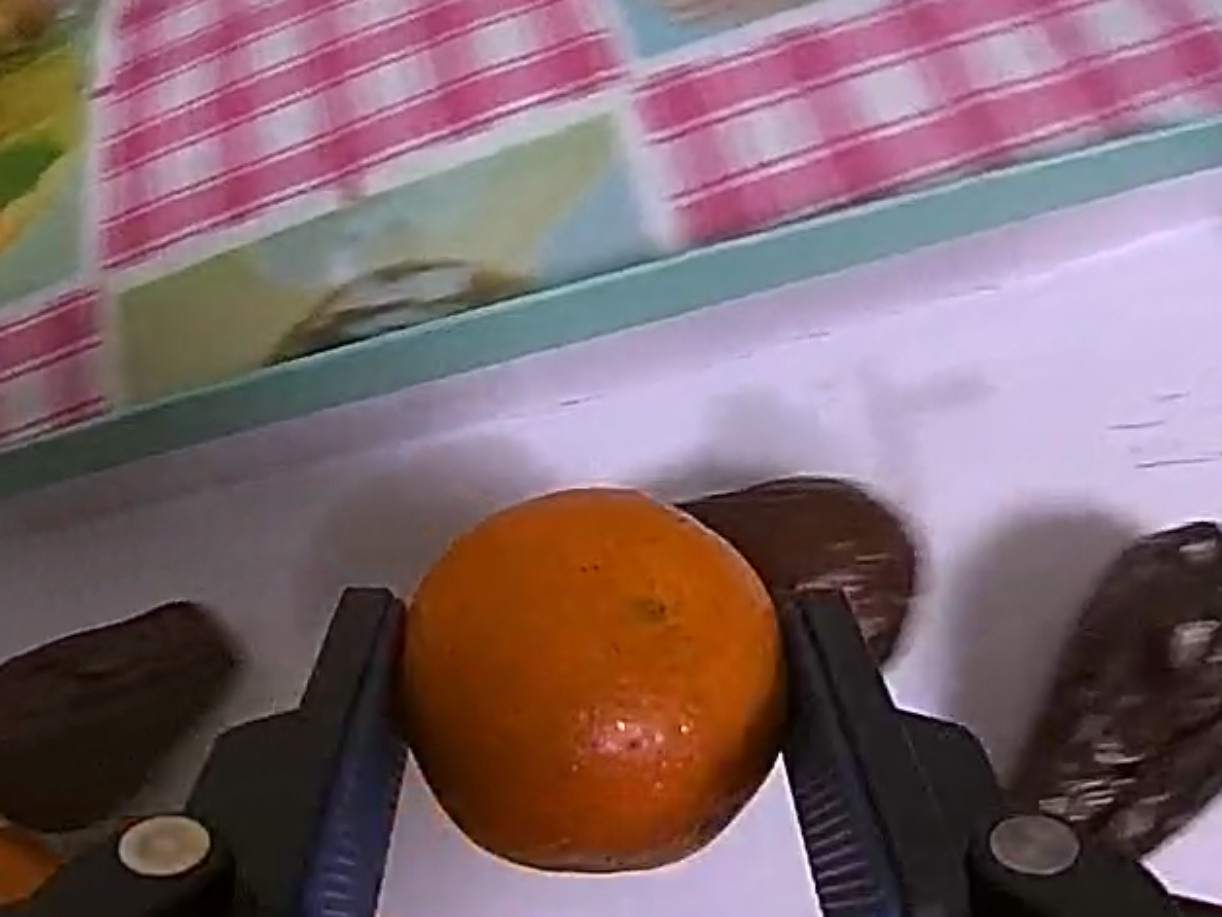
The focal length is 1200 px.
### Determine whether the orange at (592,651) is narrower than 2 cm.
No

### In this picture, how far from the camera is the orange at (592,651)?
9.6 cm

